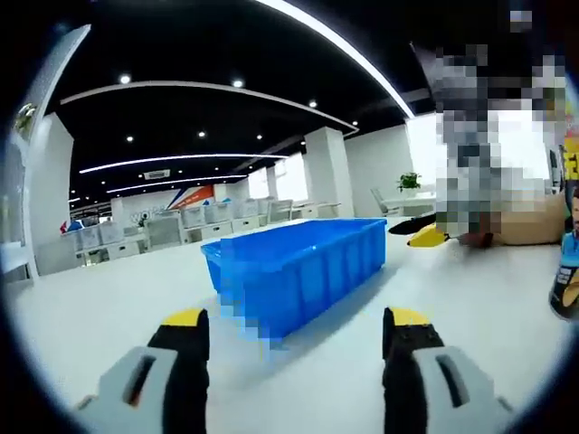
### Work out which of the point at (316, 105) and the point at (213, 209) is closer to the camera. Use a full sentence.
Of the point at (316, 105) and the point at (213, 209), nearest the camera position is the point at (213, 209).

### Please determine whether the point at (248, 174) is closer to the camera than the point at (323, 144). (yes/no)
no

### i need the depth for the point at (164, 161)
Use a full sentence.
From the lens, the point at (164, 161) is about 4.47 meters away.

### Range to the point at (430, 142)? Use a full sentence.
The z-distance from the camera to the point at (430, 142) is 3.50 meters.

